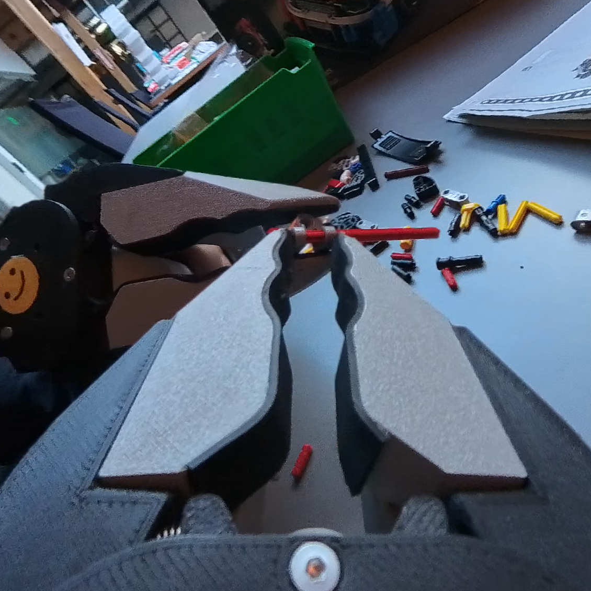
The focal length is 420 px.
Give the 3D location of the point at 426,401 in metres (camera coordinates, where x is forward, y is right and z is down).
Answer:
(0.076, 0.024, 0.019)

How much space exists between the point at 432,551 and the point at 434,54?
56.7cm

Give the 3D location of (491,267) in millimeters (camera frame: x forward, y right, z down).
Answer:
(216, 103, -15)

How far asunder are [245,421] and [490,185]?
248 millimetres

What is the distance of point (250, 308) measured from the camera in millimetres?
100

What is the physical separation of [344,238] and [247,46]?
59.6 cm

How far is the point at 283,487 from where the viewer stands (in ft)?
0.66

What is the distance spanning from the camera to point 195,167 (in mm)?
429

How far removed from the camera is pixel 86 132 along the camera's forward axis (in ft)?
3.65

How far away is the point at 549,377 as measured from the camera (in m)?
0.16

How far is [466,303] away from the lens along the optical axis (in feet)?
0.69

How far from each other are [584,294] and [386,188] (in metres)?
0.19

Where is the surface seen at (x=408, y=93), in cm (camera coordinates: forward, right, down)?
(45.1, 12.5, -22.3)

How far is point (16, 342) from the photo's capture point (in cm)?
18.9

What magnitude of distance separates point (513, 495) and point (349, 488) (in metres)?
0.13

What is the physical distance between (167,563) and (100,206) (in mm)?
162

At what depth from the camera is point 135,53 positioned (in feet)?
12.71

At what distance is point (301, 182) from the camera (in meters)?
0.46
